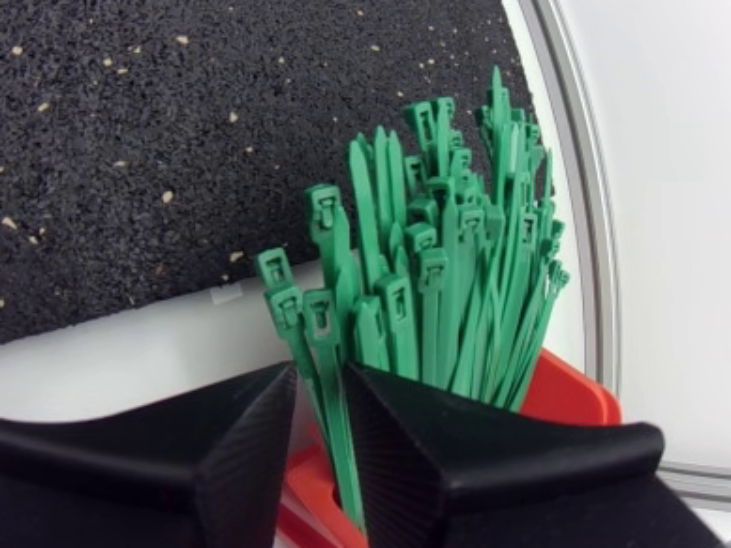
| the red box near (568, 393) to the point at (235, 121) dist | 20 cm |
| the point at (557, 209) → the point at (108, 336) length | 41 cm |
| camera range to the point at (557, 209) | 40 cm |
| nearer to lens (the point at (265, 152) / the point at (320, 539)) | the point at (320, 539) |
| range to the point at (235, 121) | 17 cm |
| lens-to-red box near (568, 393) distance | 19 cm |
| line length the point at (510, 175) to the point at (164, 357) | 15 cm |
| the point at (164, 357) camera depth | 16 cm |
